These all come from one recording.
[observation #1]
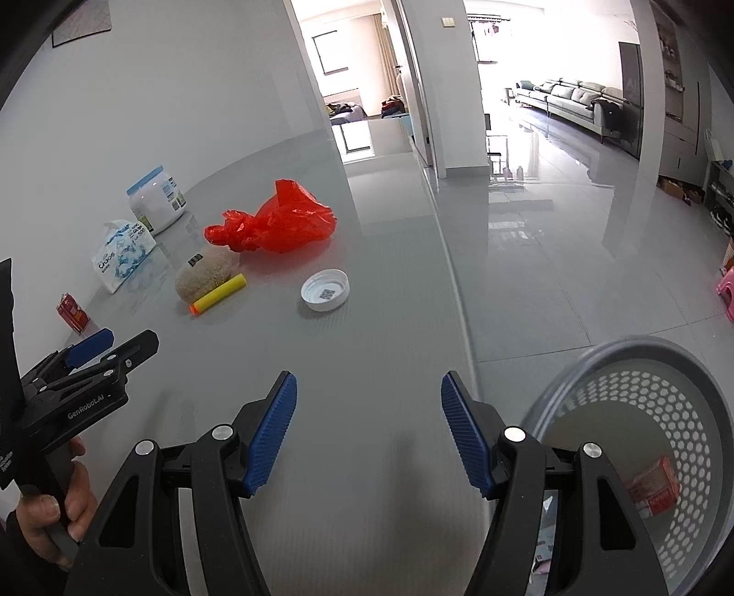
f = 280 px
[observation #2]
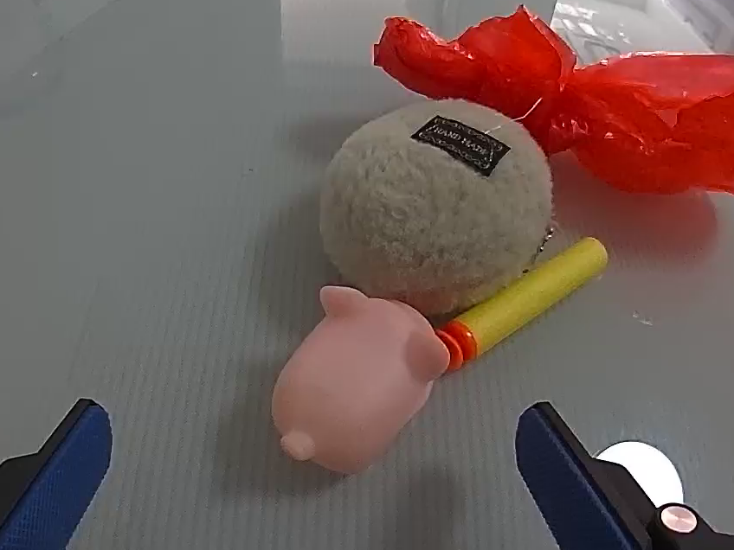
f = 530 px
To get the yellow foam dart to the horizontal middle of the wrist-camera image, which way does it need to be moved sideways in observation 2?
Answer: left
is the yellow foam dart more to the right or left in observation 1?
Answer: left
